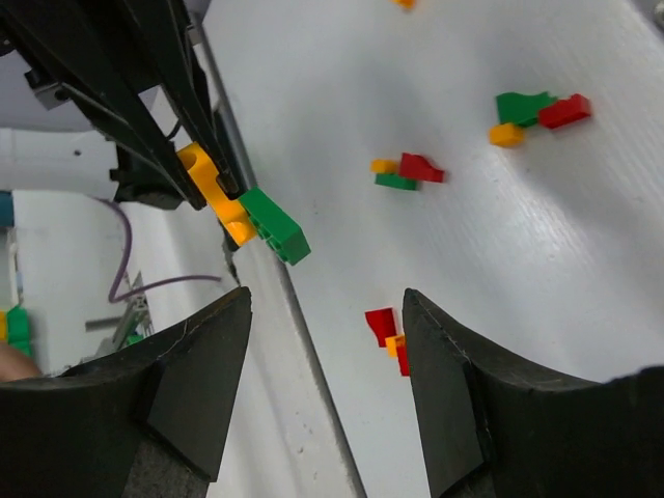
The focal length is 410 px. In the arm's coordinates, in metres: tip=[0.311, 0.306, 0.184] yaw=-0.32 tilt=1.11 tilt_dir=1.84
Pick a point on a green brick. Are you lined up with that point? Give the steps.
Green brick: pixel (277, 228)
Where the gripper would land if it went straight down: (530, 269)
Gap right in the image ≈ -0.009 m
Gap up in the image ≈ 0.025 m
Image right, in the arm's axes = (cos(yaw), sin(yaw)) = (cos(-0.32), sin(-0.32)) = (0.949, -0.315)
Image up, in the arm's axes = (-sin(yaw), cos(yaw)) = (0.315, 0.949)
Move = gap right × image right + gap up × image up = -0.009 × (0.949, -0.315) + 0.025 × (0.315, 0.949) = (-0.001, 0.027) m
New position = tip + move = (0.311, 0.306) + (-0.001, 0.027) = (0.310, 0.333) m
Length of the move = √((-0.001)² + 0.027²) = 0.027 m
Lined up (within 0.02 m)? 0.027 ≥ 0.02, so no
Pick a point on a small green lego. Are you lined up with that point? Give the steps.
Small green lego: pixel (517, 108)
Where the gripper would land if it went straight down: (530, 269)
Gap right in the image ≈ -0.003 m
Gap up in the image ≈ 0.100 m
Image right, in the arm's axes = (cos(yaw), sin(yaw)) = (cos(-0.32), sin(-0.32)) = (0.949, -0.315)
Image up, in the arm's axes = (-sin(yaw), cos(yaw)) = (0.315, 0.949)
Move = gap right × image right + gap up × image up = -0.003 × (0.949, -0.315) + 0.100 × (0.315, 0.949) = (0.029, 0.096) m
New position = tip + move = (0.311, 0.306) + (0.029, 0.096) = (0.340, 0.402) m
Length of the move = √(0.029² + 0.096²) = 0.100 m
Lined up (within 0.02 m)? 0.100 ≥ 0.02, so no
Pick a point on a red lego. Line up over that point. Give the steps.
Red lego: pixel (573, 109)
Where the gripper would land if it went straight down: (530, 269)
Gap right in the image ≈ 0.029 m
Gap up in the image ≈ 0.093 m
Image right, in the arm's axes = (cos(yaw), sin(yaw)) = (cos(-0.32), sin(-0.32)) = (0.949, -0.315)
Image up, in the arm's axes = (-sin(yaw), cos(yaw)) = (0.315, 0.949)
Move = gap right × image right + gap up × image up = 0.029 × (0.949, -0.315) + 0.093 × (0.315, 0.949) = (0.057, 0.079) m
New position = tip + move = (0.311, 0.306) + (0.057, 0.079) = (0.368, 0.385) m
Length of the move = √(0.057² + 0.079²) = 0.097 m
Already lined up (within 0.02 m)? 0.097 ≥ 0.02, so no
